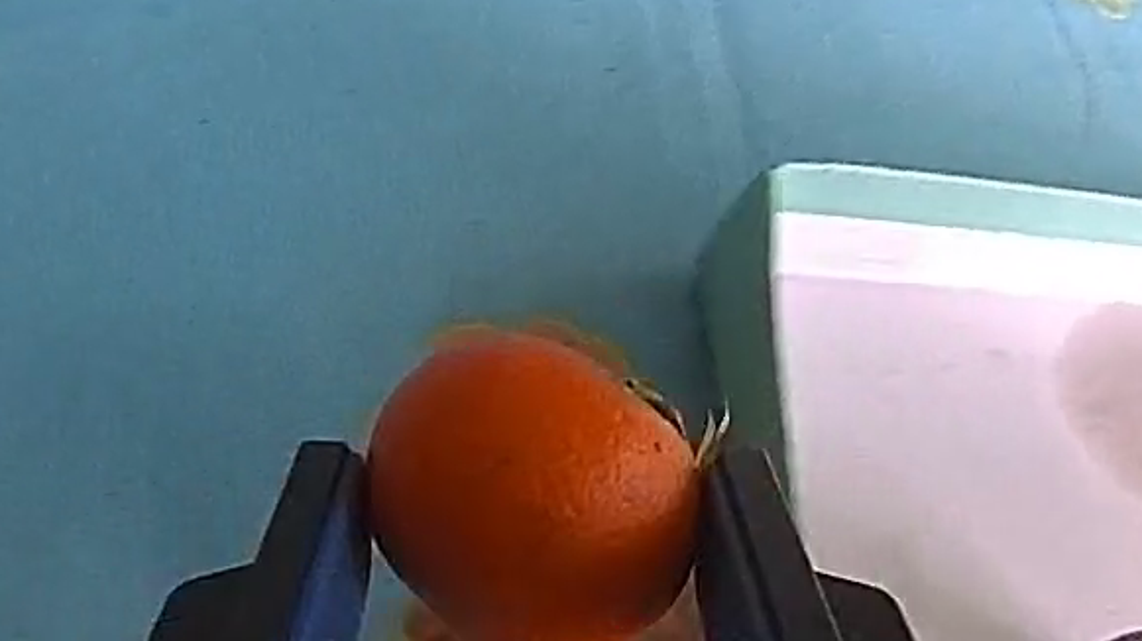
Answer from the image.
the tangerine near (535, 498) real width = 3.4 cm
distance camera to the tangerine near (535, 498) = 10.6 cm
